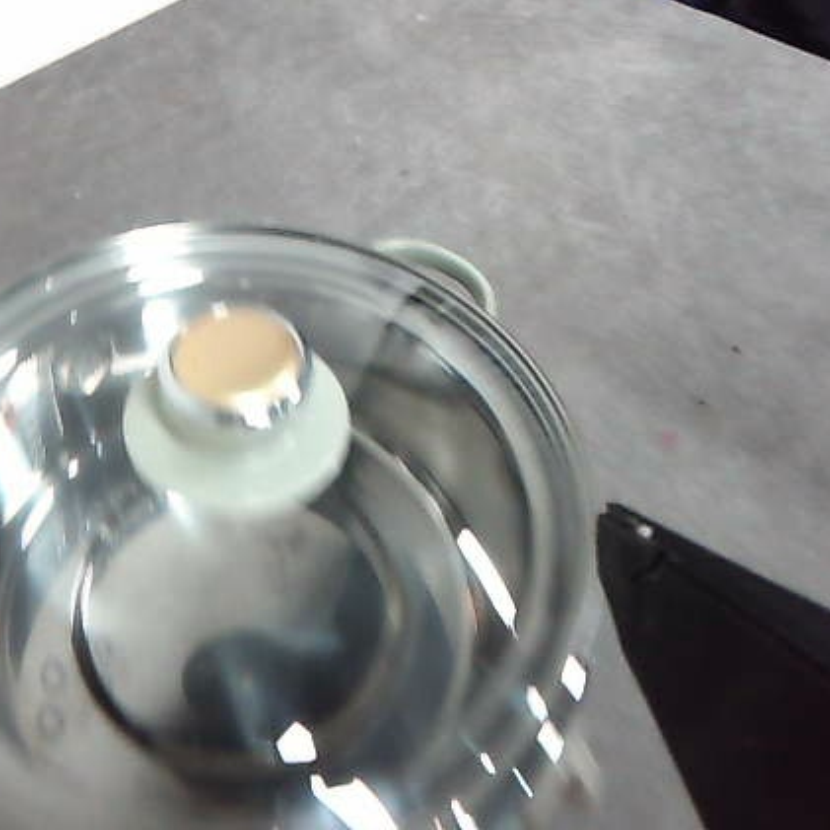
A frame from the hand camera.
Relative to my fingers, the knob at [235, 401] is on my left.
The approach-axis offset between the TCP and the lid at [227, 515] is eleven centimetres.
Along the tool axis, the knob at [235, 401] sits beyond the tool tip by twelve centimetres.
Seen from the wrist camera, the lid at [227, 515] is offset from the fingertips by two centimetres left.
